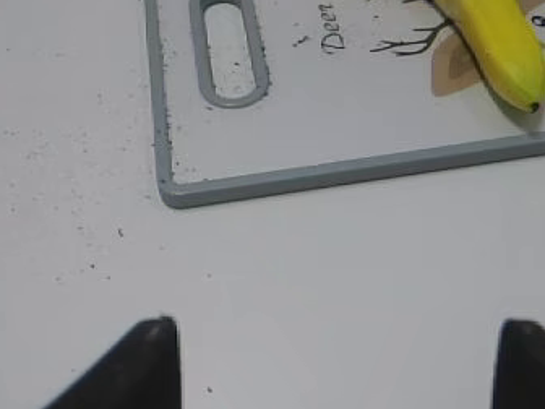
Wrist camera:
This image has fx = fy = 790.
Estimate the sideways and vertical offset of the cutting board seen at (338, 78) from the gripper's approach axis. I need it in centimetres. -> It's 0.5 centimetres to the right and 4.0 centimetres down.
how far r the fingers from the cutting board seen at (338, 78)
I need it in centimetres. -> The gap is 35.2 centimetres.
